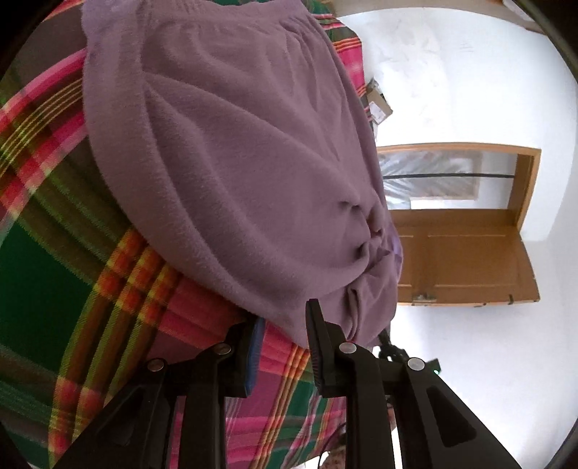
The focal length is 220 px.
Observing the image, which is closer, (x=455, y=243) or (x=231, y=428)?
(x=231, y=428)

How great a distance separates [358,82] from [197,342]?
24.03 inches

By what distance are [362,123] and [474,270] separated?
1.631 metres

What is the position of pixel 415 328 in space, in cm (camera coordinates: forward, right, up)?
(141.5, 98.2, -62.4)

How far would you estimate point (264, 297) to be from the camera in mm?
114

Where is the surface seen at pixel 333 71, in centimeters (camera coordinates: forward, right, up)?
(20.2, 5.5, 21.2)

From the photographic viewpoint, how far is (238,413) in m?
0.099

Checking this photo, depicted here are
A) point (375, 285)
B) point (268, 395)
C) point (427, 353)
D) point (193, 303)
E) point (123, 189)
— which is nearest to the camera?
point (123, 189)

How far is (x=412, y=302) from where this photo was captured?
1337 mm

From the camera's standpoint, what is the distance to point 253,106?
0.094 meters

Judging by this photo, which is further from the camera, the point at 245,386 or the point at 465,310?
the point at 465,310

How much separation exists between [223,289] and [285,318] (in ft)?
0.177

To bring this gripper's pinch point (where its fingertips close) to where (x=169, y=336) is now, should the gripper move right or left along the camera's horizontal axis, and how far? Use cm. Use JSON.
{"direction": "left", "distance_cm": 4.6}

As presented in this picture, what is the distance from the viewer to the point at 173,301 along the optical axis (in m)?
0.077

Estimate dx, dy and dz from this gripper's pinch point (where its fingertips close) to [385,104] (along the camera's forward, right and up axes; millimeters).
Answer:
(895, 584, 882)

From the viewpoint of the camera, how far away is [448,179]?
1.546 meters

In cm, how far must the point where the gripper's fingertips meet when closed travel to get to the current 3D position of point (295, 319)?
1.4

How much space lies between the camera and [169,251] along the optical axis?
0.070 metres

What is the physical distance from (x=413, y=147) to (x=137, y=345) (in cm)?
166.8

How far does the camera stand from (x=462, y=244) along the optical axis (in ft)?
4.683

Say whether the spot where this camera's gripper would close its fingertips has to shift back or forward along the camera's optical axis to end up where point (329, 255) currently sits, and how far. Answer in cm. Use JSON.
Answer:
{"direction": "forward", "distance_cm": 5.9}

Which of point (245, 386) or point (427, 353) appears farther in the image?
point (427, 353)

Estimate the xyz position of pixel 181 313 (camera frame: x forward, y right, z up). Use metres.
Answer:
(0.079, -0.043, -0.027)

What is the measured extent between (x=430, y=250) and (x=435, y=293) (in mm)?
417

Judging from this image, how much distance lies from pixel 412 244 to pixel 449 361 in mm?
1021

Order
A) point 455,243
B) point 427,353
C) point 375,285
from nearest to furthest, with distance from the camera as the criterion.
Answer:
point 375,285 → point 427,353 → point 455,243

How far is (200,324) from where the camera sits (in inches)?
3.44
